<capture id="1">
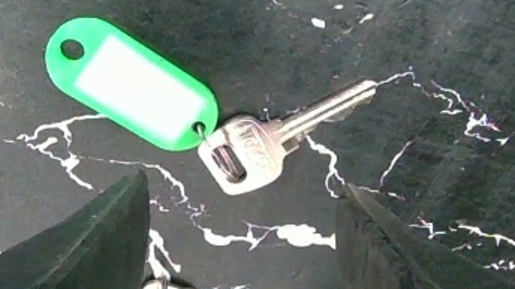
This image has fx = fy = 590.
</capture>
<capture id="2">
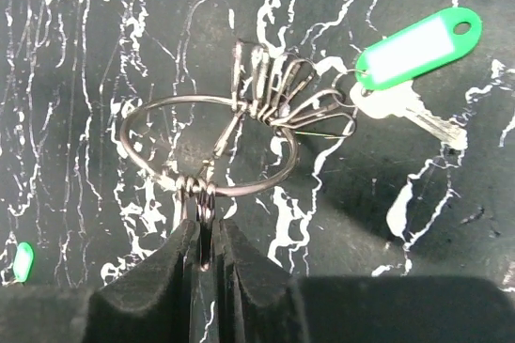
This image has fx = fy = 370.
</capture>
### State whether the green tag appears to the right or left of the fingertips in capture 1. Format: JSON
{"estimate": "left"}

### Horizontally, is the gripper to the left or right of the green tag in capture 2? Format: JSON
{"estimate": "left"}

